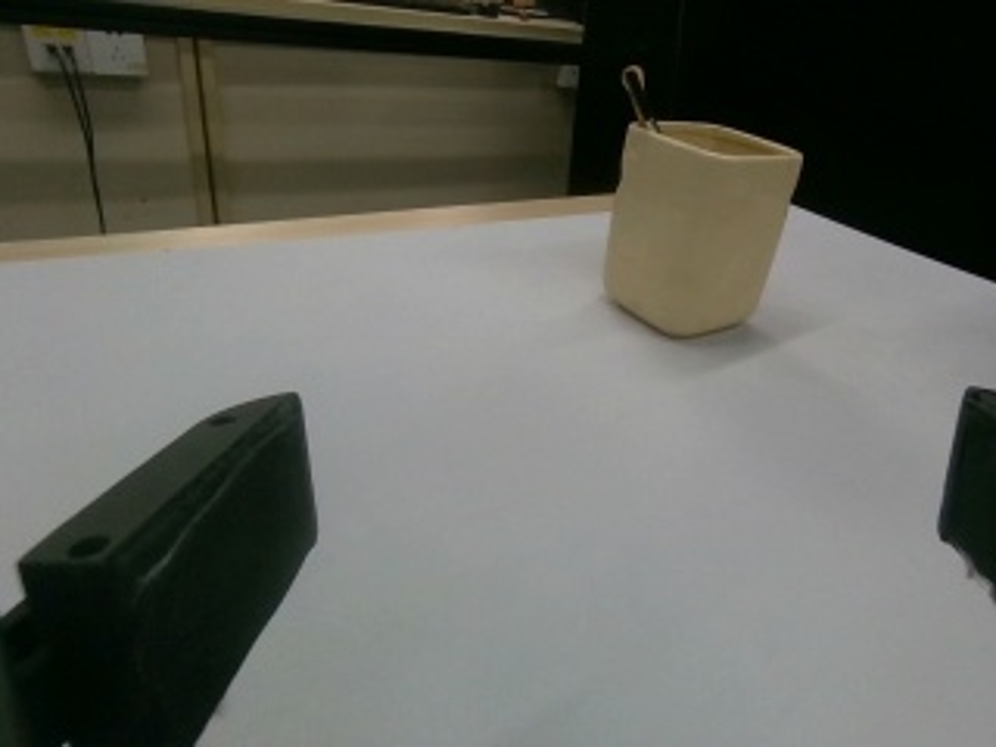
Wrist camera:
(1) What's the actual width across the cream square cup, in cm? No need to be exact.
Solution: 10
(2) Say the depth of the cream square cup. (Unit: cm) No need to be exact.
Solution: 35
